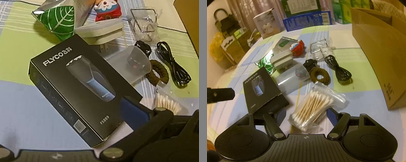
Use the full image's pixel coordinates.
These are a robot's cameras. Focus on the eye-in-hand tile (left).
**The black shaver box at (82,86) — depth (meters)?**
0.224 m

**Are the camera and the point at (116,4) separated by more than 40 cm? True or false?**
false

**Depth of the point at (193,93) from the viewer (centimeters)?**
34.3 cm

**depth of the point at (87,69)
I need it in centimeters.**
23.7 cm

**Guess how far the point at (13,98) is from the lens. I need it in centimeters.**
23.3 cm

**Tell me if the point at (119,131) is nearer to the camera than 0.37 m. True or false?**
true

